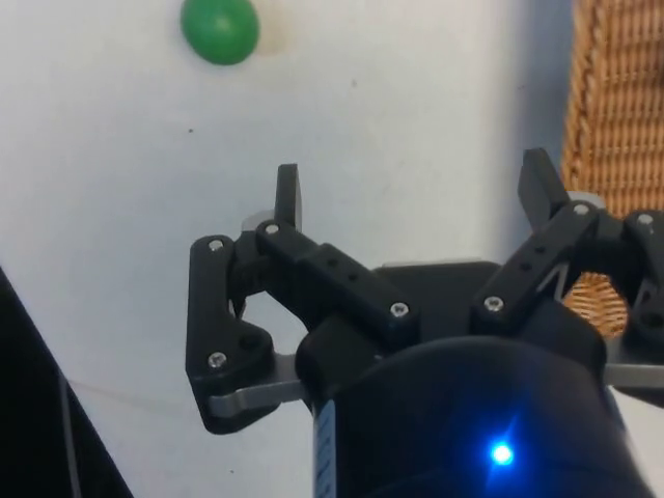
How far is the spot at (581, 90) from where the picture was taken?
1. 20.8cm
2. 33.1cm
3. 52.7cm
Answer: 2
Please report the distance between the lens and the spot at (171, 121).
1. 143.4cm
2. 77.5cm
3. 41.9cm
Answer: 3
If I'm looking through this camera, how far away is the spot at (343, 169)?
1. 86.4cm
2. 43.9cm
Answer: 2
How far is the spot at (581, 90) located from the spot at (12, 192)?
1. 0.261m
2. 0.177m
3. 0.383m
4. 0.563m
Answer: 3
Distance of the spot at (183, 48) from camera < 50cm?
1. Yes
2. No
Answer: 1
